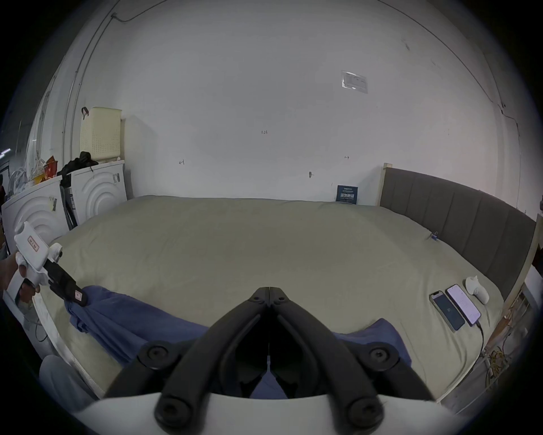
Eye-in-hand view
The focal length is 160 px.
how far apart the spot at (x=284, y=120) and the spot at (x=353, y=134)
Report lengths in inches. roughly 20.5in
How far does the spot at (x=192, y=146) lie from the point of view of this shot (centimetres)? roughly 104.6cm
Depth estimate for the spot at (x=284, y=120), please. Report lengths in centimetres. roughly 98.1cm
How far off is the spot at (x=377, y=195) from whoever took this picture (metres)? roughly 1.128m
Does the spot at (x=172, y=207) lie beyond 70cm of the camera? yes
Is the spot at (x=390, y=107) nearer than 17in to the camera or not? no
